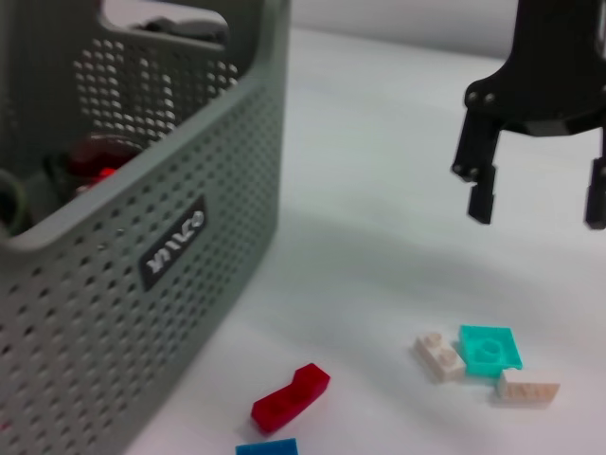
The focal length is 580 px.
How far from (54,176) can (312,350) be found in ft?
0.896

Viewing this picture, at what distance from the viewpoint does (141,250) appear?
260mm

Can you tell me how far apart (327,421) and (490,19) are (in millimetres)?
660

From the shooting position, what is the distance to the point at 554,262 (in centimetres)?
44.3

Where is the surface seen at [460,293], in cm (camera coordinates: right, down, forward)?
(11.6, 4.4, 41.2)

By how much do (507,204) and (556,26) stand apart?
24.1 cm

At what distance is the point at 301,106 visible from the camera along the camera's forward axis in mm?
655

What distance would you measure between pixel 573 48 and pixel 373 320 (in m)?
0.200

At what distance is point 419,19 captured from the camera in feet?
2.698

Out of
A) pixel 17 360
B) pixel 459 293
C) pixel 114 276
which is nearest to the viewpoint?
pixel 17 360

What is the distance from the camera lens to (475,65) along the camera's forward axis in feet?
2.524

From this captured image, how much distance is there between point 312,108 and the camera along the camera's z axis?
651 millimetres

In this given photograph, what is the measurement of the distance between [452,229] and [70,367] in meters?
0.325

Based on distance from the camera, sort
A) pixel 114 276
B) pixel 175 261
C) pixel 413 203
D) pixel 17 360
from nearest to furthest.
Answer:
pixel 17 360, pixel 114 276, pixel 175 261, pixel 413 203

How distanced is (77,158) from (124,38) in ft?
0.338

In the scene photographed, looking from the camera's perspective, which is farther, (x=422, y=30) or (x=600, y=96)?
(x=422, y=30)

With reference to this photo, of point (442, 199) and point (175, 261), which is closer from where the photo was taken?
point (175, 261)

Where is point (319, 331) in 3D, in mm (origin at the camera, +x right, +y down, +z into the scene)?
(15, 65, 378)

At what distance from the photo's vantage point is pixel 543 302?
40.7 centimetres

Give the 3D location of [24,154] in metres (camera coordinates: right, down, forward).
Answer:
(-0.231, -0.065, 0.494)

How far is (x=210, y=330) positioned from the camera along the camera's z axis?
1.167ft

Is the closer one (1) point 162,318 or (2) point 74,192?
(1) point 162,318

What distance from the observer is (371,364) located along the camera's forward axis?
0.358m
